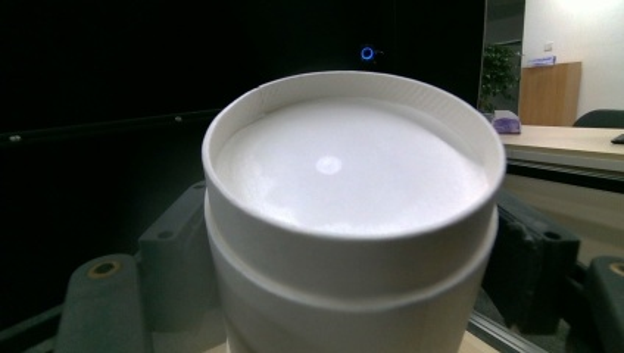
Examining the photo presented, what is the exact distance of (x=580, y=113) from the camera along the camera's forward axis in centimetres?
335.2

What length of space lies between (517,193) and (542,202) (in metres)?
0.109

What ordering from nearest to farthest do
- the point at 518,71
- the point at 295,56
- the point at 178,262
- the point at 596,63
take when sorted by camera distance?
the point at 178,262 → the point at 295,56 → the point at 596,63 → the point at 518,71

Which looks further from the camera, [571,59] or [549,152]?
[571,59]

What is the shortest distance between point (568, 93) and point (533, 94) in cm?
31.1

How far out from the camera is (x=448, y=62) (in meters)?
1.261

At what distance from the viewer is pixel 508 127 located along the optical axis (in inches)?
65.73

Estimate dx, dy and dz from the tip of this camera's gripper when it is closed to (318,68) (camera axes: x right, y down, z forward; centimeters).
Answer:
(2.3, -48.4, 130.4)

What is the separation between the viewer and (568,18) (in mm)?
3359

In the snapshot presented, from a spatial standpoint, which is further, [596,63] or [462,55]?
[596,63]

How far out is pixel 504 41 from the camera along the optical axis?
3.971m

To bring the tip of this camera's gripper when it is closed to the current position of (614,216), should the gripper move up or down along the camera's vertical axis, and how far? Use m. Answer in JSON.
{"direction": "down", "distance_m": 0.147}

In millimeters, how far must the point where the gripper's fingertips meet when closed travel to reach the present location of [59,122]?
1218

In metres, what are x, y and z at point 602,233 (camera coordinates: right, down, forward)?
(1.137, 0.223, 1.241)

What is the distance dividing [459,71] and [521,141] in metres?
0.517

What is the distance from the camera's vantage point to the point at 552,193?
135.6cm

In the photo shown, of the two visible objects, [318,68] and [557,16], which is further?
[557,16]

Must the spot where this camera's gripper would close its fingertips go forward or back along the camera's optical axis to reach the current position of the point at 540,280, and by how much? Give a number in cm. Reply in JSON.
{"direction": "back", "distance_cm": 4.5}

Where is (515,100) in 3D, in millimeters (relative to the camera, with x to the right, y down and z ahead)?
(2370, -875, 3686)

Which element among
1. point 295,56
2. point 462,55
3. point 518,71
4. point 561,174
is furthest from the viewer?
point 518,71

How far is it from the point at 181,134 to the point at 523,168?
1.225 meters

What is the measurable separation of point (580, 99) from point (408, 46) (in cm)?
318.8

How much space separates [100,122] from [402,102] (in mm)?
1217

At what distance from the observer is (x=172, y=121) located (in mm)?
1161

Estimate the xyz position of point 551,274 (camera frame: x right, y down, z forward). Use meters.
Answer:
(0.050, 0.021, 0.067)

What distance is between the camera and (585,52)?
3301 mm

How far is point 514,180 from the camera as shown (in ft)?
4.873
